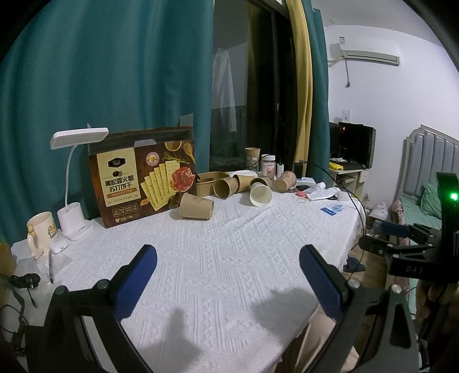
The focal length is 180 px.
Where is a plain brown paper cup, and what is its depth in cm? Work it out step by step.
Position in the image: (227, 187)
Edge pixels: (214, 190), (238, 185)
Span in pixels = √((238 − 214)² + (190 − 185)²) = 25 px
True span ≈ 9.1 cm
Depth = focal length × true span / span in pixels = 180 × 9.1 / 25 = 65.5 cm
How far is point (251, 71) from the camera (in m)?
1.229
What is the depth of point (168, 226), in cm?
45.8
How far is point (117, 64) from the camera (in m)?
0.369
